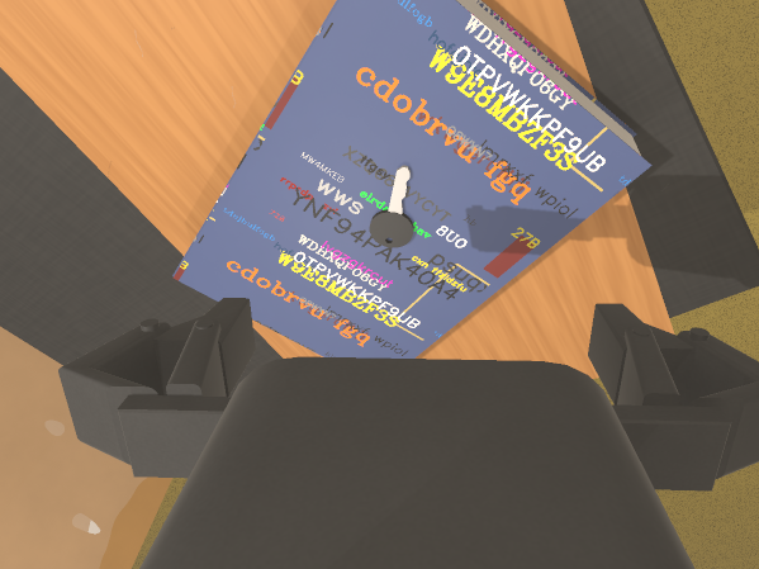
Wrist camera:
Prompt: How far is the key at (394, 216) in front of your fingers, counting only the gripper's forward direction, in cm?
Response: 12.7 centimetres more.

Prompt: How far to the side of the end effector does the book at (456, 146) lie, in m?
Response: About 0.016 metres right, I think.

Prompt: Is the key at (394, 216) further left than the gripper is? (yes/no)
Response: yes

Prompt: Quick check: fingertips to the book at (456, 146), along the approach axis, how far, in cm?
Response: About 11.6 centimetres along the axis.

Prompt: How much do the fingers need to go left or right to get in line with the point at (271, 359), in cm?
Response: 12.0 centimetres left.

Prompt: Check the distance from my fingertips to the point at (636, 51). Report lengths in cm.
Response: The fingertips are 18.3 centimetres from the point at (636, 51).

